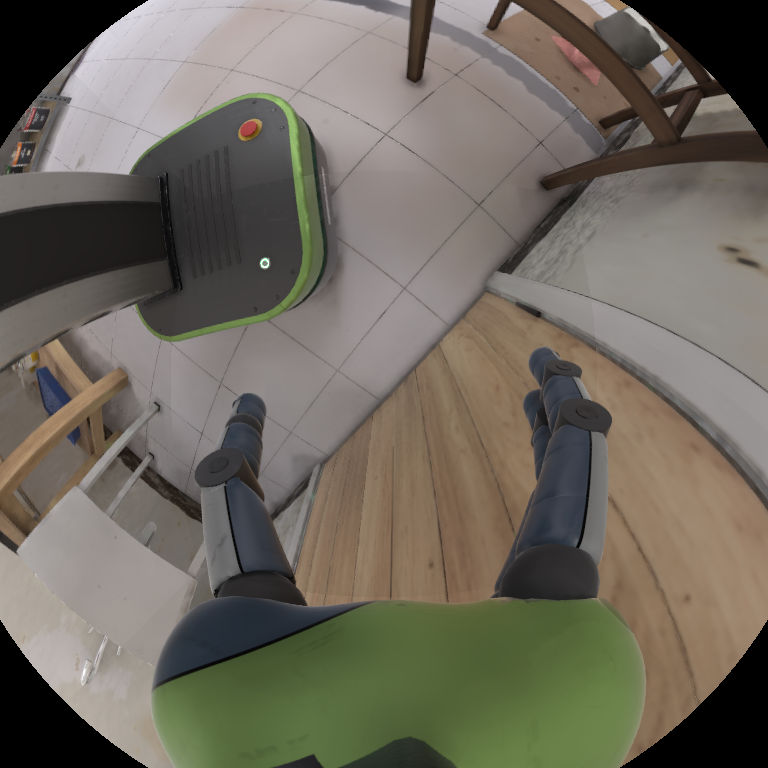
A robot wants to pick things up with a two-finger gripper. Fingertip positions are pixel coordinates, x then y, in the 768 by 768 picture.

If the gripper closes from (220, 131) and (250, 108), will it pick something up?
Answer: No

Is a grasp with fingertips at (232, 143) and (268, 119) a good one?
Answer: Yes

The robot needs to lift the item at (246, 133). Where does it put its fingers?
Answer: [[237, 137], [260, 122]]

